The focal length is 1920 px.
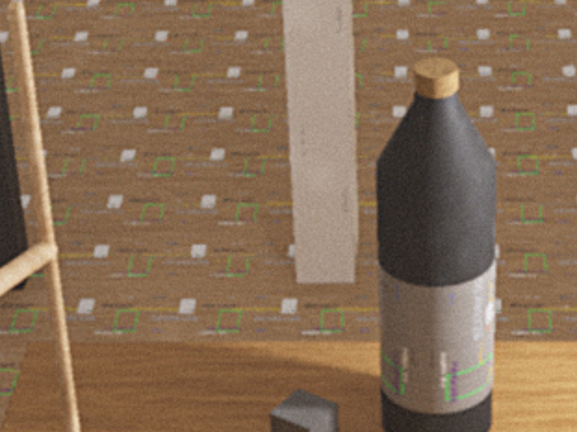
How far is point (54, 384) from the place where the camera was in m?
1.574

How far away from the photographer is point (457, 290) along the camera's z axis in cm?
139.5

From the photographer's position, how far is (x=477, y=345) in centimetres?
143.1

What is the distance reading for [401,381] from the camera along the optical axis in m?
1.448

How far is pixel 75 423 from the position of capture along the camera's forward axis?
1.263m

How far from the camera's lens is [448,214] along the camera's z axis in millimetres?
1359

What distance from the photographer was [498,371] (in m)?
1.561

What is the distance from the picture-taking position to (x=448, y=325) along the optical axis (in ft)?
4.623
